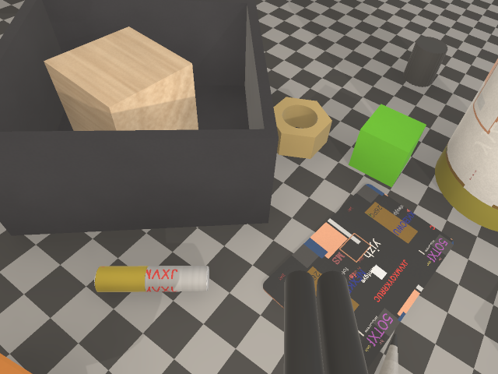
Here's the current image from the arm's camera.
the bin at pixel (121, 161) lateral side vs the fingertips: left
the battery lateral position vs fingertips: left 2.5in
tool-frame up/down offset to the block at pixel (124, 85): up 1.9in
